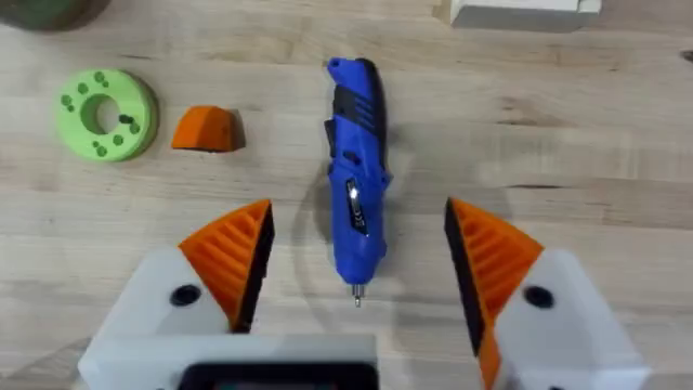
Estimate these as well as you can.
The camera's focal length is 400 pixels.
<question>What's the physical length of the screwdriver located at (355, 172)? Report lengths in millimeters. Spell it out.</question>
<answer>One hundred ninety-nine millimetres</answer>
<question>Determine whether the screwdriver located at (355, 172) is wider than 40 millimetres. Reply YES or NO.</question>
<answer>YES</answer>
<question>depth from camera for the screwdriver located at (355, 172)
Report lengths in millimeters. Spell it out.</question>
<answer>Three hundred forty-five millimetres</answer>
